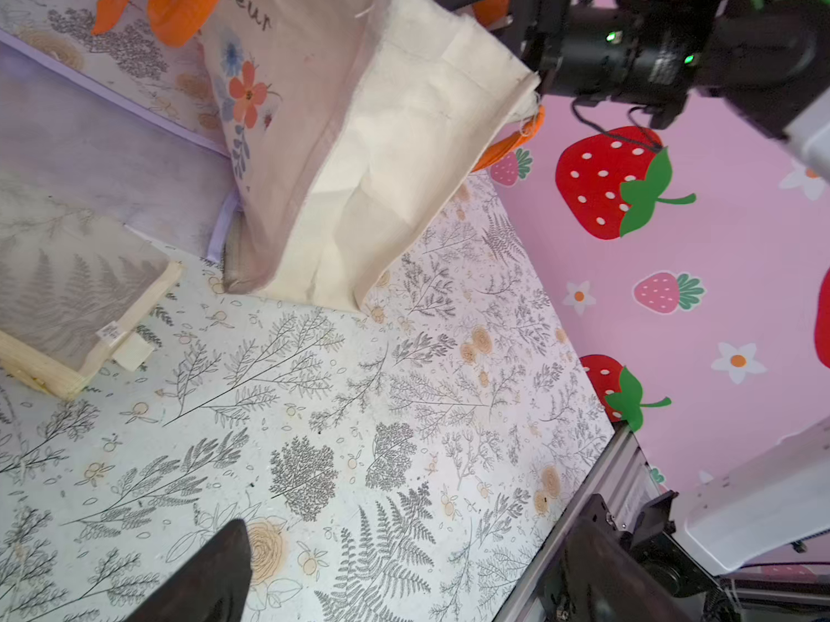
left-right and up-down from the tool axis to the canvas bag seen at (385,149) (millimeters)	left 21 and up 71
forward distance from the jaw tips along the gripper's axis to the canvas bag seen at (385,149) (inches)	8.5
